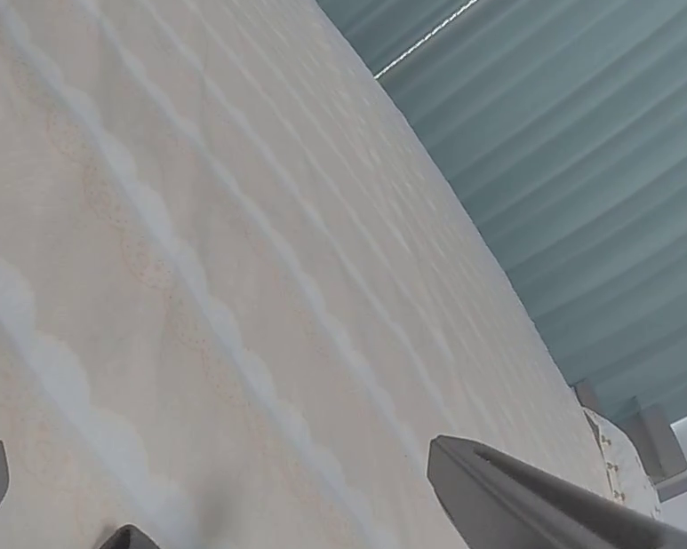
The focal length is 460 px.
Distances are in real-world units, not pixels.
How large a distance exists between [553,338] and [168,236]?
1.724m

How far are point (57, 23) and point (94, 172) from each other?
101 mm

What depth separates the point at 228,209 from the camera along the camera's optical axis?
0.798 ft

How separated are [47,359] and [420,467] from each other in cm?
24.9

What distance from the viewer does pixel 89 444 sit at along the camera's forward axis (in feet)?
0.394

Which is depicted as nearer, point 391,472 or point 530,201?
point 391,472

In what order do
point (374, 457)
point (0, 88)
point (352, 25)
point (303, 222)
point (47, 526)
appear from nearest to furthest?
point (47, 526)
point (0, 88)
point (374, 457)
point (303, 222)
point (352, 25)

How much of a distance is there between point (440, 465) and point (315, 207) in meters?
0.265

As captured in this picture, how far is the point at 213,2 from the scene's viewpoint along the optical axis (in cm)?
40.3

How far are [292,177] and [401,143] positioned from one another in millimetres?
544

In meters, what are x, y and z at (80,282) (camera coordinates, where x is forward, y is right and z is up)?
(0.141, -0.089, -0.004)

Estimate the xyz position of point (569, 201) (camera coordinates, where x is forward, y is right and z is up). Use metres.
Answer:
(1.481, 0.742, 0.221)

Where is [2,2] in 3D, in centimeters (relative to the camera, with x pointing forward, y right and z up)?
(15.6, -15.7, 13.2)

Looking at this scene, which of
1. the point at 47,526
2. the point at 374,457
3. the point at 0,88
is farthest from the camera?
the point at 374,457

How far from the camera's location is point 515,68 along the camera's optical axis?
135.4 cm

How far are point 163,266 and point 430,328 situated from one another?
0.307m

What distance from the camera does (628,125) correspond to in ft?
4.436

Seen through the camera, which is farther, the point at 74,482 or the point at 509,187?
the point at 509,187

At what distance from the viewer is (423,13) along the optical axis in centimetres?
133.8

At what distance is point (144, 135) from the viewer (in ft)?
0.679

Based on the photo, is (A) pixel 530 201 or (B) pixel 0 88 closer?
(B) pixel 0 88

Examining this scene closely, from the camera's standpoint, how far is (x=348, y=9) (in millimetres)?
1373

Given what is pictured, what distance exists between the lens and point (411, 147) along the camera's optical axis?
3.010ft
